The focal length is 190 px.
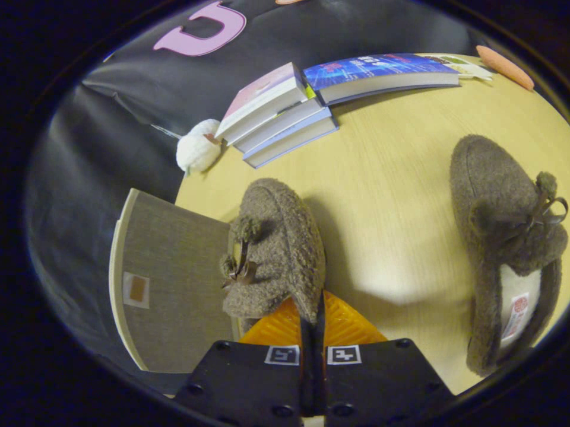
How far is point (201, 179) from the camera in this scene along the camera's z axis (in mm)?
513

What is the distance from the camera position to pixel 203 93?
1.855 ft

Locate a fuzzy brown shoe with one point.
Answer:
(274,248)

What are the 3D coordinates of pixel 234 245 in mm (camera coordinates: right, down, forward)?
(-80, 55, 293)

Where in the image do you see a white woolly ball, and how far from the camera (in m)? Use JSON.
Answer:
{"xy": [198, 151], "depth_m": 0.439}

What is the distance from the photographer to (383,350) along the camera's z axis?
54 millimetres

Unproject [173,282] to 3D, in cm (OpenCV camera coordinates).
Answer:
(-14.3, 9.4, 19.9)

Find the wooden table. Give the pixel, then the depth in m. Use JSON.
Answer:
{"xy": [399, 196], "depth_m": 0.174}

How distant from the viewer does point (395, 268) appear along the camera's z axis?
148 millimetres

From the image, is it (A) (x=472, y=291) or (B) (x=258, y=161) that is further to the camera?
(B) (x=258, y=161)

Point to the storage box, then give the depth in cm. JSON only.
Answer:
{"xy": [174, 285], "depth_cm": 19.8}

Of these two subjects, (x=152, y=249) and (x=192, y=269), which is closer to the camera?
(x=152, y=249)

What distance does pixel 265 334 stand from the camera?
0.278 ft

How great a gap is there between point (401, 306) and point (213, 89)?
85.7 cm

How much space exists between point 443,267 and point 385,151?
168 mm

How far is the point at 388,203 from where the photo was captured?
0.18 meters

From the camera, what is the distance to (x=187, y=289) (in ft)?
0.69

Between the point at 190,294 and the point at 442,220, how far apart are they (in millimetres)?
302

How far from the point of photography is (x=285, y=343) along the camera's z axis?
0.08 metres

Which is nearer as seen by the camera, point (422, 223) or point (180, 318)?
point (422, 223)

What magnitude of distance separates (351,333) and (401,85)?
0.36 metres
